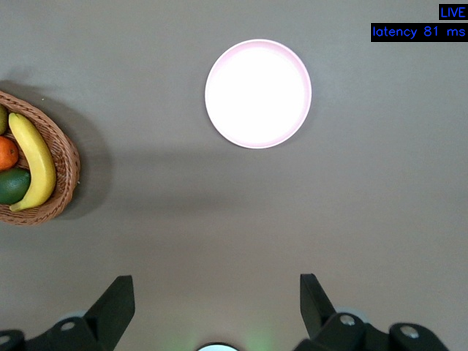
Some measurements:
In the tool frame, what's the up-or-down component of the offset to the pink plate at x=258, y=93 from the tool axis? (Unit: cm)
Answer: 17.2 centimeters up.
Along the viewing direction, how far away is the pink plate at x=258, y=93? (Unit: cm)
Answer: About 53.8 centimeters.
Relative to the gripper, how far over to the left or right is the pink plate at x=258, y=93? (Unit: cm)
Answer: 5.8 centimeters to the right.
